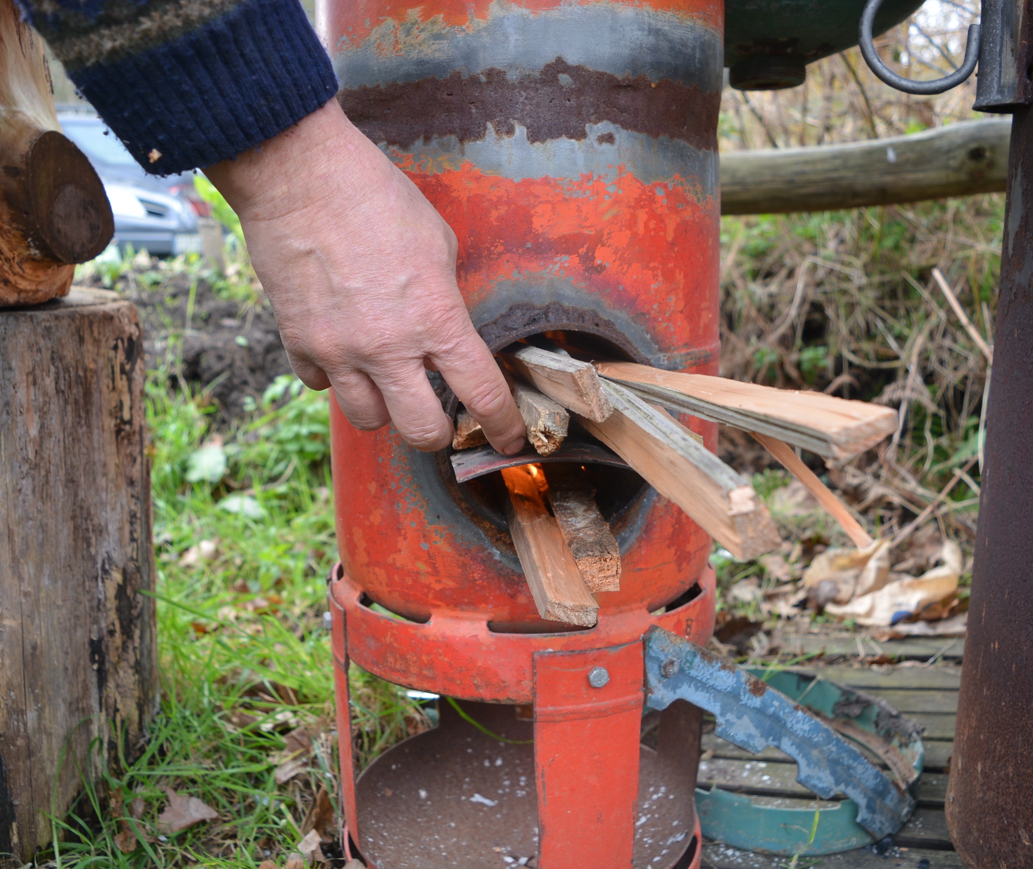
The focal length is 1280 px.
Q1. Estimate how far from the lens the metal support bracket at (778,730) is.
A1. 90.6cm.

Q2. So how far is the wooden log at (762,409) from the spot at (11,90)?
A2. 61.4cm.

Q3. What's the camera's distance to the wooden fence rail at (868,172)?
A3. 159.5cm.

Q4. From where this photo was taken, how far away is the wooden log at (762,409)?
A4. 65.2cm.

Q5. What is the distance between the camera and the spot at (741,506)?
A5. 61.8cm.

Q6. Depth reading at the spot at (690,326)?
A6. 86.8cm.

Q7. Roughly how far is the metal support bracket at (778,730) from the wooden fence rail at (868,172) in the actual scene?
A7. 90.9cm.

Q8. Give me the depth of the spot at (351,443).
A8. 88.2cm.

